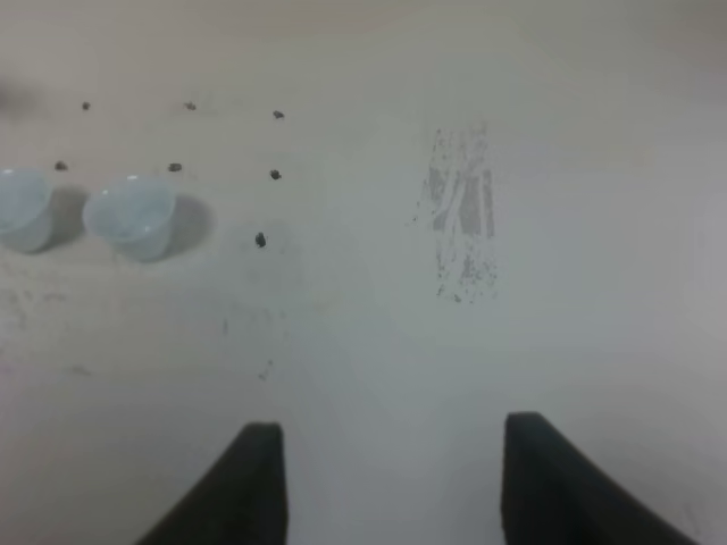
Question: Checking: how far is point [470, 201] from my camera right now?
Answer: About 49.7 cm

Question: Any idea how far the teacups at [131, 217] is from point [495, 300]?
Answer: About 25.1 cm

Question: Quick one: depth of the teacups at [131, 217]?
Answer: About 46.8 cm

